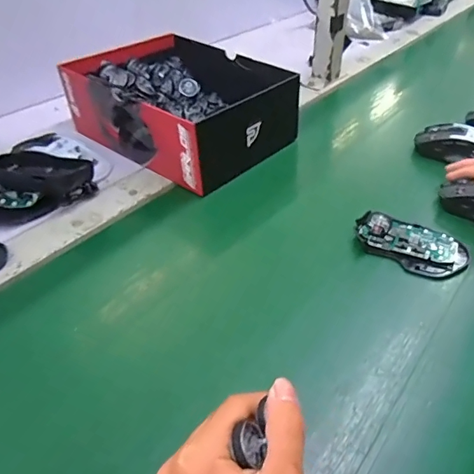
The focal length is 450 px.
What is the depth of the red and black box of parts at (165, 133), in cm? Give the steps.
Edge pixels: (57, 65), (293, 141)
True size ≈ 32.2 cm
Apparent size = √((293 − 57)² + (141 − 65)²) = 248 px
Depth = focal length × true size / apparent size = 450 × 32.2 / 248 = 58.4 cm
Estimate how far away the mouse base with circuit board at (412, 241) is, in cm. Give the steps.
Edge pixels: (354, 228), (468, 265)
True size ≈ 12.2 cm
Apparent size = √((468 − 354)² + (265 − 228)²) = 120 px
Depth = focal length × true size / apparent size = 450 × 12.2 / 120 = 45.8 cm
